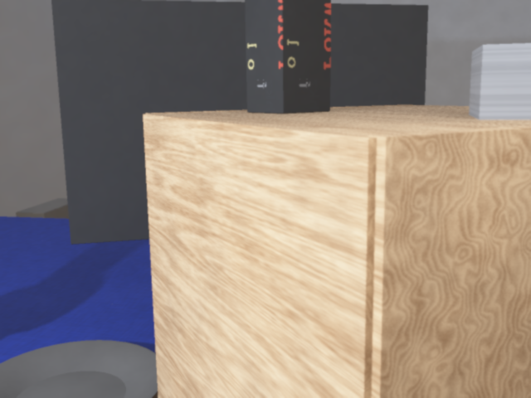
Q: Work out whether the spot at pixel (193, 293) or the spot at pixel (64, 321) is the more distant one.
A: spot at pixel (64, 321)
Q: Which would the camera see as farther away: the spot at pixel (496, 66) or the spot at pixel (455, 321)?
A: spot at pixel (496, 66)
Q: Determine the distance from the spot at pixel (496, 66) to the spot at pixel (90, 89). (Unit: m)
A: 0.683
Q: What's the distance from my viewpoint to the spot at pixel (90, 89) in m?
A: 0.853
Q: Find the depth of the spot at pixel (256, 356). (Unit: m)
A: 0.300
